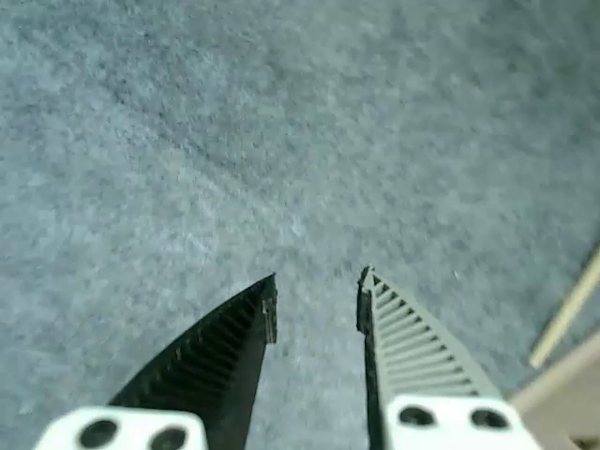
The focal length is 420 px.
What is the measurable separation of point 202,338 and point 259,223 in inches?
2.92

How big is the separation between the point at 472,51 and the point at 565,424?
0.541 feet

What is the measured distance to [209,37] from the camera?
0.159 m

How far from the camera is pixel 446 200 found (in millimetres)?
171

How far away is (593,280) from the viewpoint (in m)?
0.180

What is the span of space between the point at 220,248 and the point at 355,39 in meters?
0.096

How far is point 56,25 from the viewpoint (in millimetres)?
155

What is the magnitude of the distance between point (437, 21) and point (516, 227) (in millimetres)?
88

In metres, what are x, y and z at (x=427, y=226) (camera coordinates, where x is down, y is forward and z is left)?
(0.000, 0.171, -0.051)

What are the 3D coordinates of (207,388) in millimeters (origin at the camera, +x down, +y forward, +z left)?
(33, 86, 19)

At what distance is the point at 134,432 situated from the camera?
0.070 meters

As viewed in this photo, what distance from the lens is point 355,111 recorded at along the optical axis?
0.540ft

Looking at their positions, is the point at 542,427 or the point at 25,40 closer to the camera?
the point at 25,40

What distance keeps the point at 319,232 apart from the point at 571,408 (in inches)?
5.41

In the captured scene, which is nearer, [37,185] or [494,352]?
[37,185]

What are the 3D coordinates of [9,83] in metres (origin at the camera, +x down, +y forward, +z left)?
(-0.052, 0.155, 0.106)

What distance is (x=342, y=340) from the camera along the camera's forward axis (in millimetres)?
174

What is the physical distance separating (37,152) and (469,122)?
165mm

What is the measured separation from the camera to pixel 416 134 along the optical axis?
16.7 cm

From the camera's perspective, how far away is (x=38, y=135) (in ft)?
0.517
